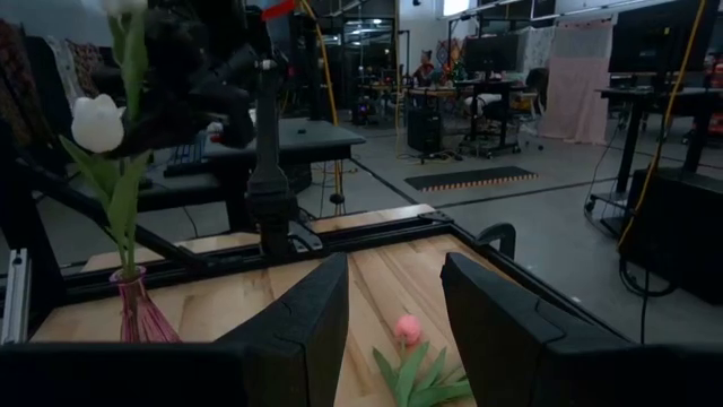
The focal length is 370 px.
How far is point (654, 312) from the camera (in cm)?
174.0
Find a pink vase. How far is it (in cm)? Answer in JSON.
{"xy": [147, 327], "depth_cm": 39.7}
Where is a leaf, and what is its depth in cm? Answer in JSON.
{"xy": [408, 372], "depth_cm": 42.0}
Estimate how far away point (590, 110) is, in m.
4.822
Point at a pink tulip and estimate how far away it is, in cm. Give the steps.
Position in the image: (408, 329)
Endpoints: (398, 319), (418, 339)
Size in pixels = √((418 − 398)² + (339 − 319)²) = 28 px
True size ≈ 3.6 cm
Distance from the camera = focal length × true size / size in pixels = 370 × 3.6 / 28 = 47.6 cm
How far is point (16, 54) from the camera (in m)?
3.451
